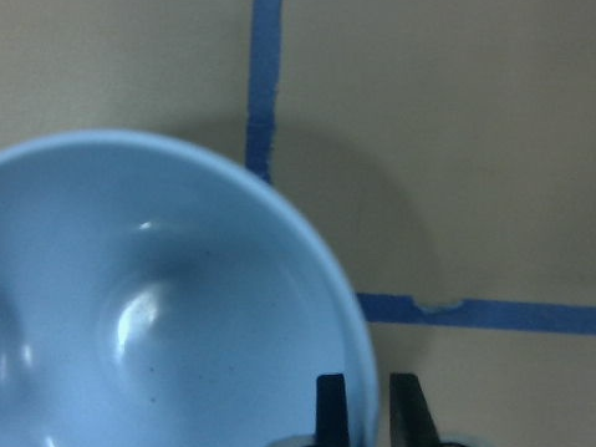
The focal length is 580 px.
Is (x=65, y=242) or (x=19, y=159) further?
(x=65, y=242)

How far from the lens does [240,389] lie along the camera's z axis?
0.647ft

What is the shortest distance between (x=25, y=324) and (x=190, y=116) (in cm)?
8.3

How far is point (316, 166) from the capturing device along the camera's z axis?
0.624 ft

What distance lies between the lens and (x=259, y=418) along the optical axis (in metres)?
0.196

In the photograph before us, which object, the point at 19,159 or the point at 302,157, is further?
the point at 302,157

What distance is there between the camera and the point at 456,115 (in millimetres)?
183

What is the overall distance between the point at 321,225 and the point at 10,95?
112mm

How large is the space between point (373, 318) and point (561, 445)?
0.079m

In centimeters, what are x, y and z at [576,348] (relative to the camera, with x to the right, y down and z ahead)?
(9.4, 4.2, 19.3)

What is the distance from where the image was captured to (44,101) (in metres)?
0.196

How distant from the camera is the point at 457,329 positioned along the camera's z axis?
0.196 m

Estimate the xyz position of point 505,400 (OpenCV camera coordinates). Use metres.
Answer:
(0.071, 0.061, 0.199)

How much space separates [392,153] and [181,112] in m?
0.070

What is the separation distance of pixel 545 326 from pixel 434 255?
0.045 m

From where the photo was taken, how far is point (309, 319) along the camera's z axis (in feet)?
0.625

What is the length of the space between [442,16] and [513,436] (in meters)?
0.143

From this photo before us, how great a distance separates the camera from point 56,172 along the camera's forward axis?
0.543ft

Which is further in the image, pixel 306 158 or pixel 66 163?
pixel 306 158

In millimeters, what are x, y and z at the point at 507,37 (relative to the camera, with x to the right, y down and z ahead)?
(66, -58, 177)

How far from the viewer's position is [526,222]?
0.187 meters
